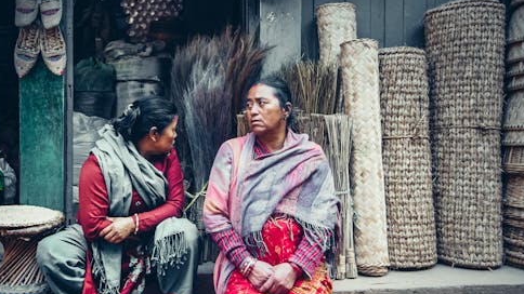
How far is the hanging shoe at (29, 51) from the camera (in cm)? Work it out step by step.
Edge pixels: (23, 27), (23, 77)
True size across the view ≈ 30.5 cm
Size in pixels = 77 - 27 = 50 px
Focal length ≈ 650 px
Depth = focal length * true size / size in pixels = 650 * 30.5 / 50 = 396.5 cm
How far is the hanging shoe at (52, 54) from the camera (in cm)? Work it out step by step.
Edge pixels: (53, 27), (58, 75)
True size across the view ≈ 29.4 cm
Size in pixels = sqrt((58 - 53)^2 + (75 - 27)^2) = 48 px
Depth = focal length * true size / size in pixels = 650 * 29.4 / 48 = 398.1 cm
